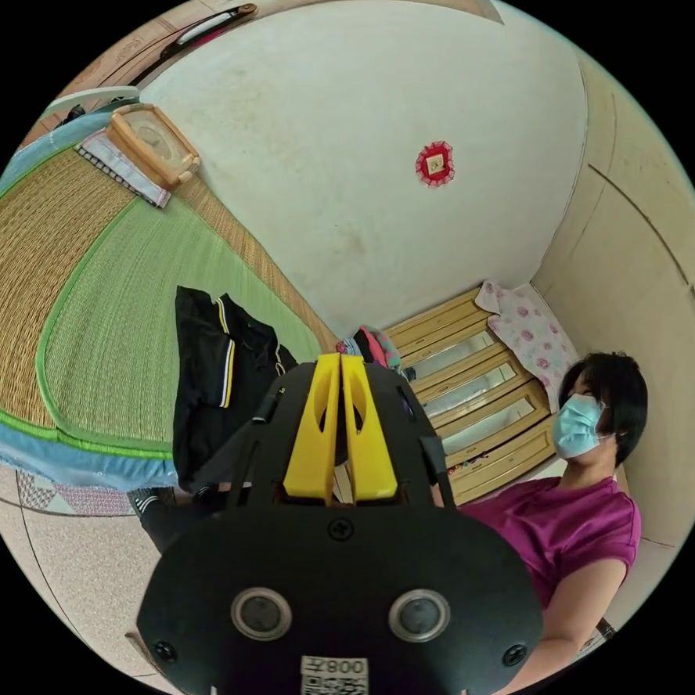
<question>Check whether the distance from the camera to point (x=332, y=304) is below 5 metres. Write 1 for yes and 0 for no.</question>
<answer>1</answer>
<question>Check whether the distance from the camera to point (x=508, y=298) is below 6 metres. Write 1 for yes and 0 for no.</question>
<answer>1</answer>
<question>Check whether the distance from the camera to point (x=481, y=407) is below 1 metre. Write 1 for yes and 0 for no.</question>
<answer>0</answer>
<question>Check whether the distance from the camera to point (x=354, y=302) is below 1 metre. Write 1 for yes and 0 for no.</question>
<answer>0</answer>
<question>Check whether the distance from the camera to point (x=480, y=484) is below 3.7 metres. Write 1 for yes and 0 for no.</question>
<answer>1</answer>
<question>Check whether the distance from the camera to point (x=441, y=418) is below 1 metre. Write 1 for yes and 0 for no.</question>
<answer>0</answer>
